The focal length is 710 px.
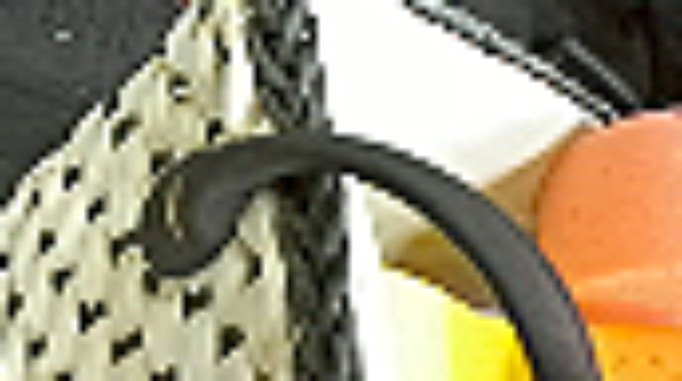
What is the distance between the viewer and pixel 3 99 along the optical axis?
0.726 m

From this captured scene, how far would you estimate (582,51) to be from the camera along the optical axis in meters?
1.293

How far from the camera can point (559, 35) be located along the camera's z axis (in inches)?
51.25

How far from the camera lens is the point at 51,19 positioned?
30.24 inches

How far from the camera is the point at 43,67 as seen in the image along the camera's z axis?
756 mm

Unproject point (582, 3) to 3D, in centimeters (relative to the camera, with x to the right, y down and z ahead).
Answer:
(53.1, -40.9, 150.7)

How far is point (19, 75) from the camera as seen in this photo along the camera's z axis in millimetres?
739

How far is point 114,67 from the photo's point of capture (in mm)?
807

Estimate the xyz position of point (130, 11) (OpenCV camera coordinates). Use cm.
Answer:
(-23.5, -20.2, 82.7)

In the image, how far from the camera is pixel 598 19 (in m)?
1.538
